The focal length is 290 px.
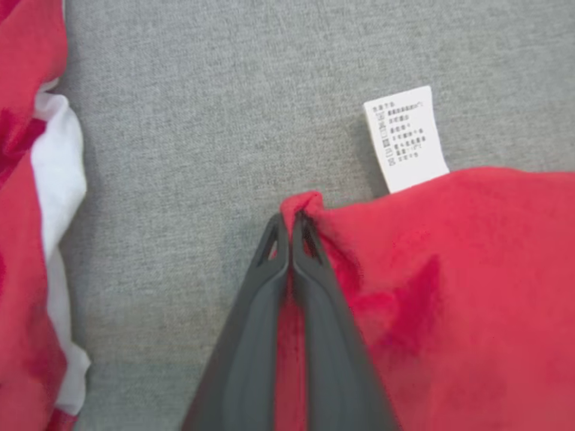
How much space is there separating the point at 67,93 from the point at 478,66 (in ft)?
0.57

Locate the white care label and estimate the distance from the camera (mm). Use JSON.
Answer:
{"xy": [409, 137], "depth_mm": 110}

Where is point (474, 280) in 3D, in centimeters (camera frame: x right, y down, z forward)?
(6.8, 2.4, 10.8)

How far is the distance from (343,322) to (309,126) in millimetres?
78

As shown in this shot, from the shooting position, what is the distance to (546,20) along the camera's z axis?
120 millimetres

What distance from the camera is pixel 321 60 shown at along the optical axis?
119 millimetres

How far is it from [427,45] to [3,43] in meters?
0.16

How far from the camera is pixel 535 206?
0.364 ft

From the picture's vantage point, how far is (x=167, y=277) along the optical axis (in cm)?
11.1

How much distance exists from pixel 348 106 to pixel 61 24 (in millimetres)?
125

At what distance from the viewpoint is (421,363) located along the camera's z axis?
10.6cm

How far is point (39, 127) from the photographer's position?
10.6 cm

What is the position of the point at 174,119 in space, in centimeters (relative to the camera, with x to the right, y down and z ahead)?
(-4.6, -4.0, 11.7)

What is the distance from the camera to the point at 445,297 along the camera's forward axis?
4.17 inches

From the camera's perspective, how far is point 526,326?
0.351ft

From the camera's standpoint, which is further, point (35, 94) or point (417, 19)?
point (417, 19)
